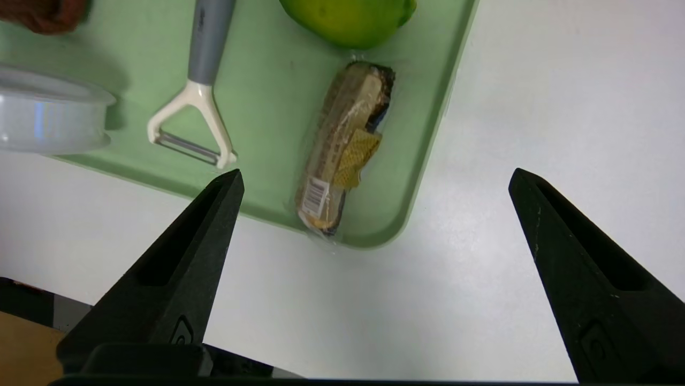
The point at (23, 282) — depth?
321 mm.
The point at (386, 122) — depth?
245 mm.
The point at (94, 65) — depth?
264 mm.
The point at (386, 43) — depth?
233 mm.
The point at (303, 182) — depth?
236 mm.
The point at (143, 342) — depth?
65 mm.
